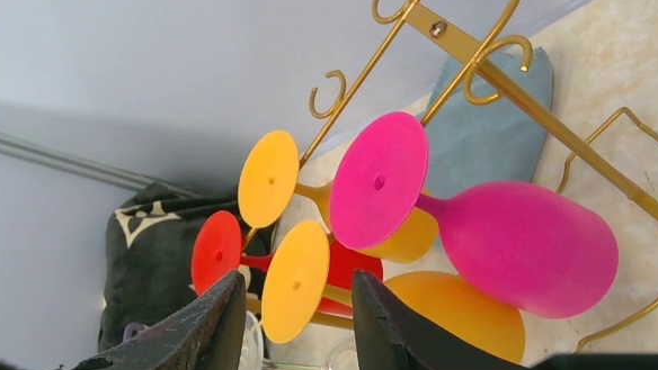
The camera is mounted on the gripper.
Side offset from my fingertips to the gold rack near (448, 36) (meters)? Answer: 0.076 right
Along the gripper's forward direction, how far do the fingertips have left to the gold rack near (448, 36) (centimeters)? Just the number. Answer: 14.1
